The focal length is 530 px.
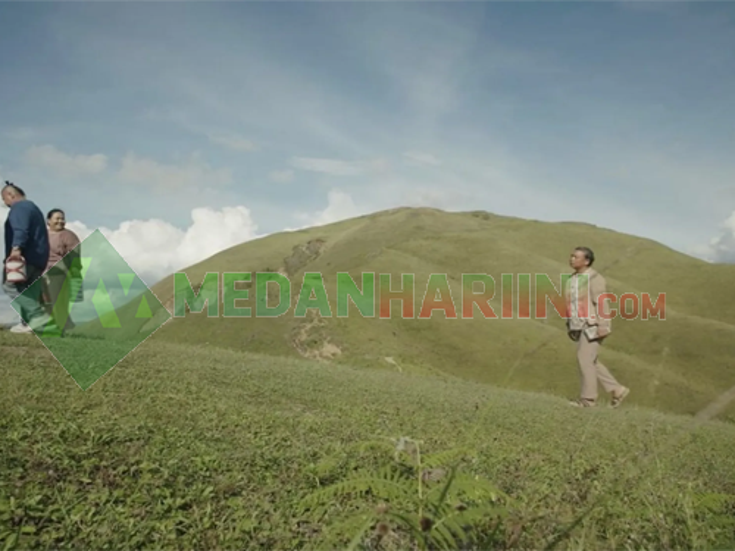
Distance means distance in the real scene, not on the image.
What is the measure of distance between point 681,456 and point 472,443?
10.0 feet

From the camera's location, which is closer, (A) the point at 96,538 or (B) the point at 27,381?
(A) the point at 96,538

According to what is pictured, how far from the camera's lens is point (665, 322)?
57.9m

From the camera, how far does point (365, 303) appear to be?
1953 inches

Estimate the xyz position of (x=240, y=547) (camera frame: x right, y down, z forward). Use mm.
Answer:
(-752, 1602, 3069)

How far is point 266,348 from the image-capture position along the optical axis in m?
41.8

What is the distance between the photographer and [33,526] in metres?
2.84

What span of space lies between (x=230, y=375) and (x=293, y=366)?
333 centimetres

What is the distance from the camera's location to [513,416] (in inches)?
321

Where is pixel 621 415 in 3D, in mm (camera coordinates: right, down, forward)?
(4903, 2716, 10470)

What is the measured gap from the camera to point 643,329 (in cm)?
5759

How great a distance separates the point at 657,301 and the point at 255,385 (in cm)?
7443

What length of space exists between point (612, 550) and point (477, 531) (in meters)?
1.00

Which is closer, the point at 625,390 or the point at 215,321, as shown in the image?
the point at 625,390

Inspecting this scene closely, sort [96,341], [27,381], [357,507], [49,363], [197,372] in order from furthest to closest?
1. [96,341]
2. [197,372]
3. [49,363]
4. [27,381]
5. [357,507]

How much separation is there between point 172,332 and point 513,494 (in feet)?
178

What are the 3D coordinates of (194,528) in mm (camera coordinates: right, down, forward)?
(-1049, 1531, 3144)

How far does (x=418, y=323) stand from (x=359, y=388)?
39.4 metres

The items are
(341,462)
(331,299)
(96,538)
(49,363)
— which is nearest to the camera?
(96,538)

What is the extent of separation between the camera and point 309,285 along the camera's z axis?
53.8 metres

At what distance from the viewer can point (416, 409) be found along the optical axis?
25.3 ft

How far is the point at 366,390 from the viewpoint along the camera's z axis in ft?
29.6

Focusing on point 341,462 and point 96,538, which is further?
point 341,462
